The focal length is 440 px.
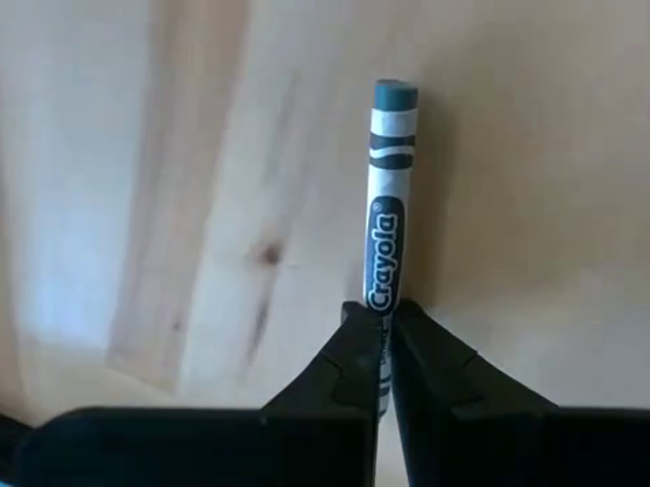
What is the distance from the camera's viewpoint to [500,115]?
0.272ft

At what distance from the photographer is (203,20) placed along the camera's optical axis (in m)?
0.09

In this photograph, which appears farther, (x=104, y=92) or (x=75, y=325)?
(x=75, y=325)

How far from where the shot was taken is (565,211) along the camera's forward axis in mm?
88

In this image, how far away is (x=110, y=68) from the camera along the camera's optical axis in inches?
3.84

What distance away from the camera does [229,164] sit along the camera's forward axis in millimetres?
101

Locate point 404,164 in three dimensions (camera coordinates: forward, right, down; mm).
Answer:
(85, 16, -15)

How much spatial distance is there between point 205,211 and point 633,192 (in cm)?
9.3

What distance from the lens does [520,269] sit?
96 millimetres

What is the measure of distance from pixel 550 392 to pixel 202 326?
9.5 cm

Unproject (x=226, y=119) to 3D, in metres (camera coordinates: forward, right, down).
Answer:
(0.097, -0.021, -0.027)

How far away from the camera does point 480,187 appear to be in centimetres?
9.0

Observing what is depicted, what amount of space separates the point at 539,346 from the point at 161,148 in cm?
10.2

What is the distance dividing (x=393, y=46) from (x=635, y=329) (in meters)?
0.08

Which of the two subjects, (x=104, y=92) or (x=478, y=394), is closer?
(x=478, y=394)

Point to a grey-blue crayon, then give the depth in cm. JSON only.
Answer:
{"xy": [386, 203], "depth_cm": 8.8}

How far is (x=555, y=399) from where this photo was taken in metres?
0.11

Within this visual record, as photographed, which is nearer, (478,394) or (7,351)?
(478,394)
